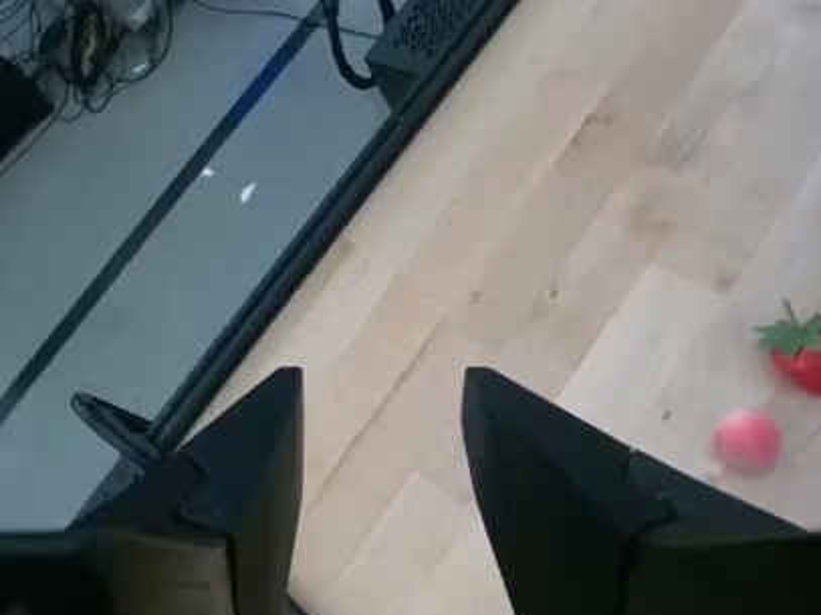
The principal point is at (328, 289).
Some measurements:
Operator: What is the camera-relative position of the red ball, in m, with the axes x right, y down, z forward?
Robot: (0.217, 0.079, 0.335)
